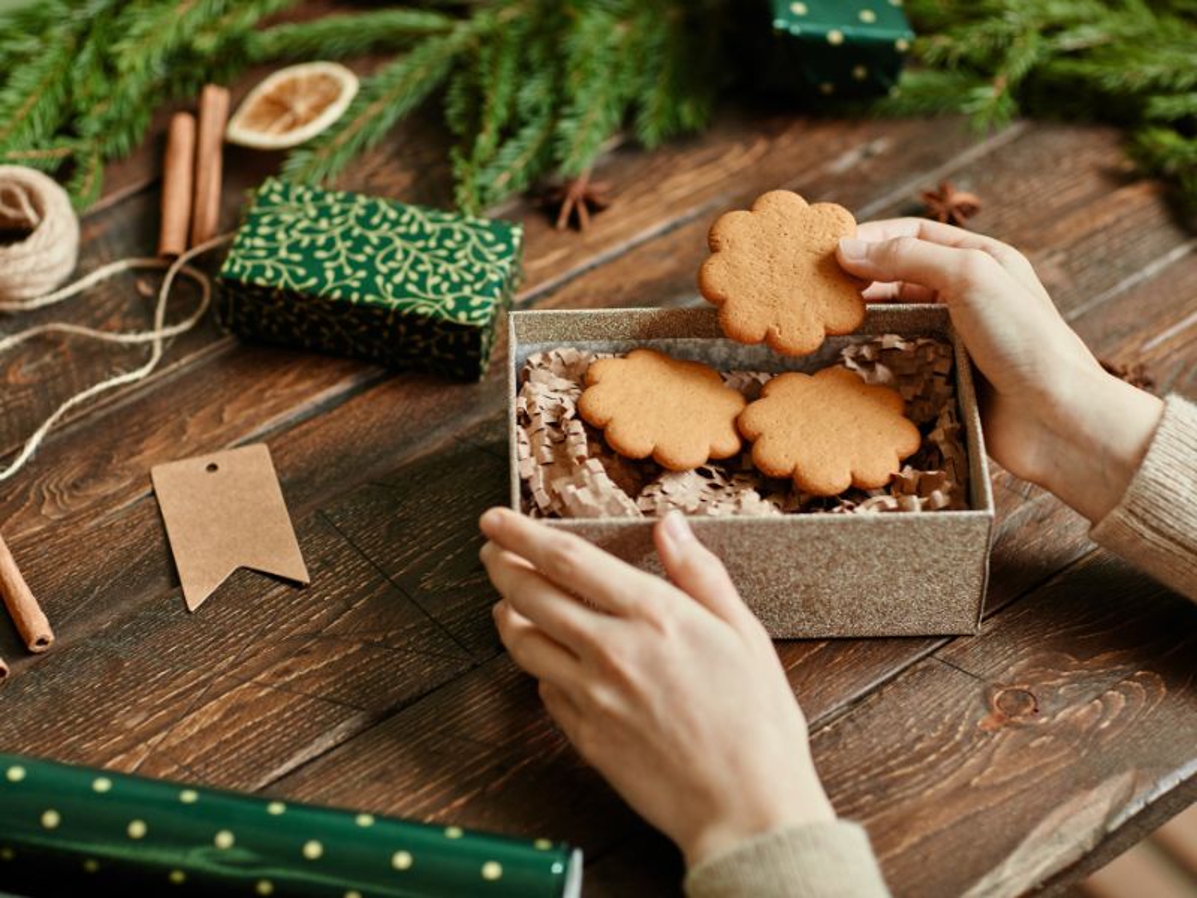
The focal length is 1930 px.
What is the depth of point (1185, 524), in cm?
81.6
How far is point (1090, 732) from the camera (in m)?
0.820
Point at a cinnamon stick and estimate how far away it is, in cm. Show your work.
Pixel: (208, 162)
Edge pixels: (201, 243), (214, 84)
Apparent size = √((214 - 201)² + (243 - 84)²) = 160 px
True size ≈ 8.5 cm
Distance from the camera = focal length × true size / apparent size = 1930 × 8.5 / 160 = 102.5 cm
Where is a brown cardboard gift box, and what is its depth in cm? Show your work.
Pixel: (804, 548)
Edge pixels: (512, 315), (979, 606)
Apparent size = √((979 - 512)² + (606 - 315)²) = 550 px
True size ≈ 23.2 cm
Distance from the camera = focal length × true size / apparent size = 1930 × 23.2 / 550 = 81.4 cm
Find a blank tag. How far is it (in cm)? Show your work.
Pixel: (226, 520)
Edge pixels: (184, 461), (304, 584)
Apparent size = √((304 - 184)² + (584 - 461)²) = 172 px
True size ≈ 7.9 cm
Distance from the camera = focal length × true size / apparent size = 1930 × 7.9 / 172 = 88.6 cm
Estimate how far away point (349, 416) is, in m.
0.940
